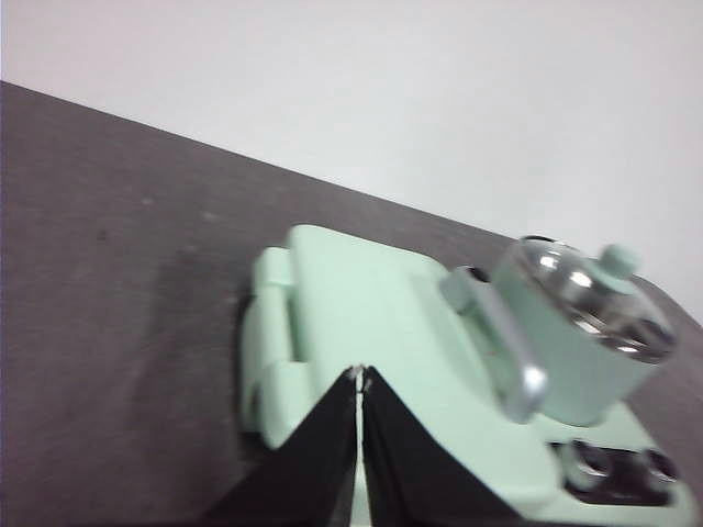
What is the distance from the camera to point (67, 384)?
31.9cm

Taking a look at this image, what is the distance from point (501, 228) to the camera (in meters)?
0.92

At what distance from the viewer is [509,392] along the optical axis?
33.8 centimetres

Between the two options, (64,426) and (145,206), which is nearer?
(64,426)

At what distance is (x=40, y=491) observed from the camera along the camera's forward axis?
10.38 inches

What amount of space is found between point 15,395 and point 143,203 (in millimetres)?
260

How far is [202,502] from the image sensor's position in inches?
11.68

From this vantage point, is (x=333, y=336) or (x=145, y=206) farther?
(x=145, y=206)

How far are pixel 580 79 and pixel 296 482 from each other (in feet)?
2.75

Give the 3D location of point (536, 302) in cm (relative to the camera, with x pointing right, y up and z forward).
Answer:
(14.2, -3.1, 40.1)

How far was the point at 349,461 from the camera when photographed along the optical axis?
102 millimetres

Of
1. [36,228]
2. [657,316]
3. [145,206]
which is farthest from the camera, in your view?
[145,206]

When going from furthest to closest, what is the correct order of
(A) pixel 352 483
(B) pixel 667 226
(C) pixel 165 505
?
(B) pixel 667 226 > (C) pixel 165 505 > (A) pixel 352 483

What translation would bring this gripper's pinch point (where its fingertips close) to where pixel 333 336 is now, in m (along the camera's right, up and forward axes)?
(-0.018, -0.018, 0.207)

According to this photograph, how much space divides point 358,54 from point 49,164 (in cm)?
39.9

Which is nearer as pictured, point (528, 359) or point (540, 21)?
point (528, 359)

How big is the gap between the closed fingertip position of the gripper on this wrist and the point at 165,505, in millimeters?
225

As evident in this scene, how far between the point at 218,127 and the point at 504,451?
56.5cm

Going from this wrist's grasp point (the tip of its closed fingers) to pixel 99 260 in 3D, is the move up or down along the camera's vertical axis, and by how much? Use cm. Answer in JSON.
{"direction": "up", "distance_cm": 3.2}

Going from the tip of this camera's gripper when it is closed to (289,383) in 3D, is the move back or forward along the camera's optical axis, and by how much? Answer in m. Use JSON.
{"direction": "forward", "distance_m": 0.170}

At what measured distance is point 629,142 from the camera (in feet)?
2.81

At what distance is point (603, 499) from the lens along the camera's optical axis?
1.176 ft

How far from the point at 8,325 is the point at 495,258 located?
2.171 ft

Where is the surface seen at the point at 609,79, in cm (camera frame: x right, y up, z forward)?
(38.7, 28.7, 77.9)

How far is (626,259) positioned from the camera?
1.376 feet

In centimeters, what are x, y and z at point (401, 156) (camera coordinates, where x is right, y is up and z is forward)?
(6.5, 16.9, 78.0)

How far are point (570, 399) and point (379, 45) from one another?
506mm
